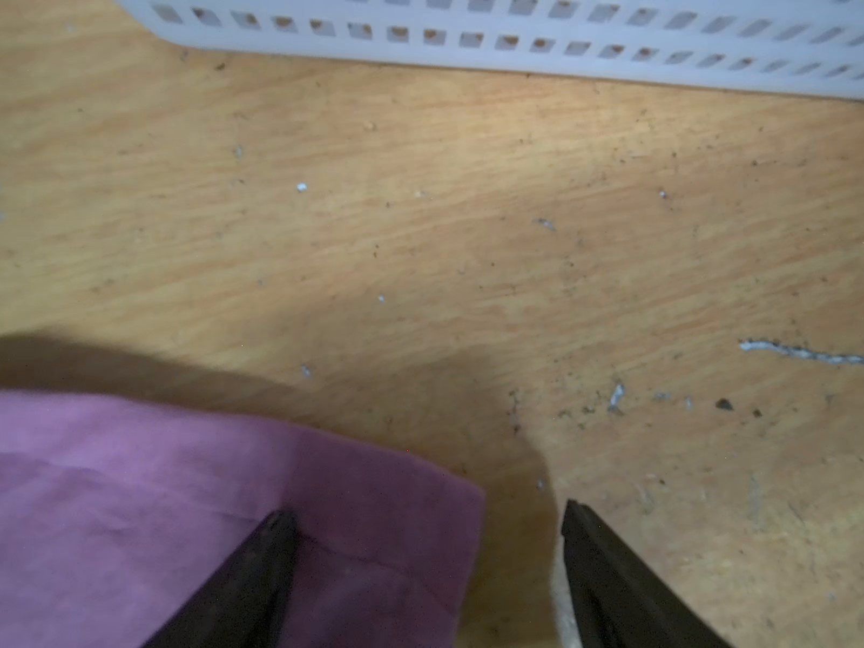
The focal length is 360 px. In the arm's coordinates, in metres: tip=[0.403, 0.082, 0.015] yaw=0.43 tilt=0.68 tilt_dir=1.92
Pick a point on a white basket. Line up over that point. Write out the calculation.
White basket: at (837, 48)
Where the gripper would land: (418, 524)
Offset right in the image ≈ 0.120 m
Offset up in the image ≈ 0.127 m
Image right, in the arm's axes = (cos(yaw), sin(yaw)) = (cos(0.43), sin(0.43)) = (0.909, 0.417)
Image up, in the arm's axes = (-sin(yaw), cos(yaw)) = (-0.417, 0.909)
Move = offset right × image right + offset up × image up = 0.120 × (0.909, 0.417) + 0.127 × (-0.417, 0.909) = (0.056, 0.165) m
New position = tip + move = (0.403, 0.082) + (0.056, 0.165) = (0.459, 0.247) m
Distance to move = √(0.056² + 0.165²) = 0.174 m
Lined up before the move (within 0.02 m)? 0.174 ≥ 0.02, so no
